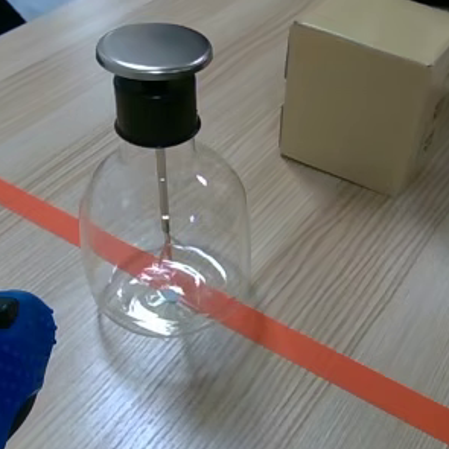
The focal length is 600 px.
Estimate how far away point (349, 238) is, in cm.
40.2
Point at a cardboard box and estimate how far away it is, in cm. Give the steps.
Pixel: (382, 66)
Edge pixels: (314, 166), (417, 3)
Span in pixels = √((417 - 314)² + (166 - 3)²) = 193 px
Actual span ≈ 12.8 cm
Depth = focal length × actual span / span in pixels = 600 × 12.8 / 193 = 39.8 cm
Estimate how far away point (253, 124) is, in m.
0.490
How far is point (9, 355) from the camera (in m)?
0.097
